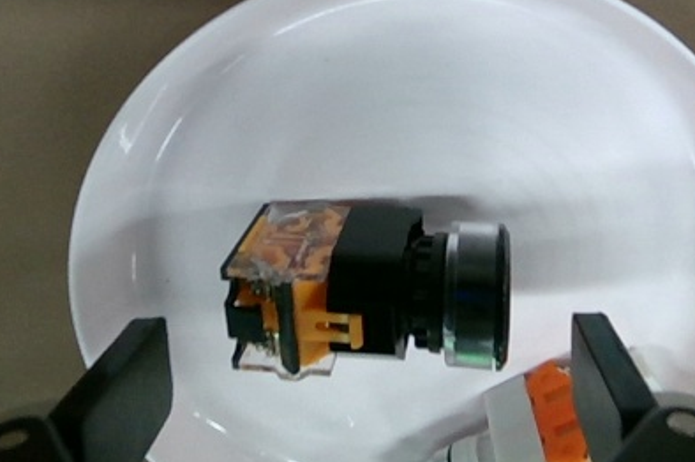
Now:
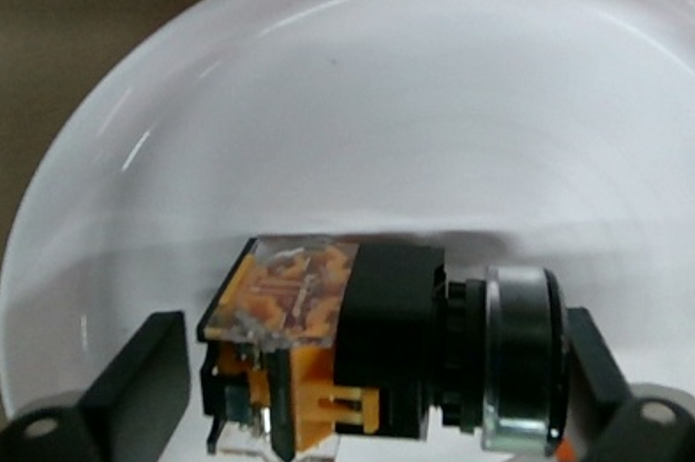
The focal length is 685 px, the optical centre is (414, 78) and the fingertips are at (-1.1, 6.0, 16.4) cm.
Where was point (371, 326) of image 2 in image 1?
[355, 267]
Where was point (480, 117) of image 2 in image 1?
[449, 102]
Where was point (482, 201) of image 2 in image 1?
[453, 172]
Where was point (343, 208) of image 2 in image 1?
[339, 178]
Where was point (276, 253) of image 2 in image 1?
[285, 214]
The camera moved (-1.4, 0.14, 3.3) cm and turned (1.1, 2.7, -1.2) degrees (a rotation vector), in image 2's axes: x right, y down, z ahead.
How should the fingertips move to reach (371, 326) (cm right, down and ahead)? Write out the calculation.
In image 1: (355, 267)
Lens distortion: small
Corrected for the turn = (355, 267) rotated by (-1.1, -2.7, 1.2) degrees = (318, 281)
Shift in x = 318 - 371 = -53 px
Pixels from centre = 318 - 414 = -96 px
Depth = (focal length · move right - pixels from centre · move ahead) / shift = (685 · (-1.4) - (-96) · 3.3) / (-53) = (-959 - (-316.8)) / (-53) = -642.2 / (-53) = 12.1 cm
Right of the camera = (x - centre x) · depth / focal length = (371 - 414) · 12.1 / 685 = -0.8 cm
Down from the camera = (y - centre y) · depth / focal length = (326 - 78) · 12.1 / 685 = 4.4 cm
Offset = (right, down, depth) - fingertips = (-0.8, 4.4, 12.1) - (-1.1, 6.0, 16.4) = (0.3, -1.6, -4.3) cm
Is that point where the fingertips would close? no
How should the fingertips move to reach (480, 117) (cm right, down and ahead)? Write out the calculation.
In image 1: (449, 102)
Lens distortion: small
Corrected for the turn = (449, 102) rotated by (-1.1, -2.7, 1.2) degrees = (416, 116)
Shift in x = 416 - 480 = -64 px
Pixels from centre = 416 - 414 = 2 px
Depth = (focal length · move right - pixels from centre · move ahead) / shift = (685 · (-1.4) - 2 · 3.3) / (-64) = (-959 - 6.6) / (-64) = -965.6 / (-64) = 15.1 cm
Right of the camera = (x - centre x) · depth / focal length = (480 - 414) · 15.1 / 685 = 1.5 cm
Down from the camera = (y - centre y) · depth / focal length = (117 - 78) · 15.1 / 685 = 0.9 cm
Offset = (right, down, depth) - fingertips = (1.5, 0.9, 15.1) - (-1.1, 6.0, 16.4) = (2.6, -5.1, -1.3) cm
Is that point where the fingertips would close? no
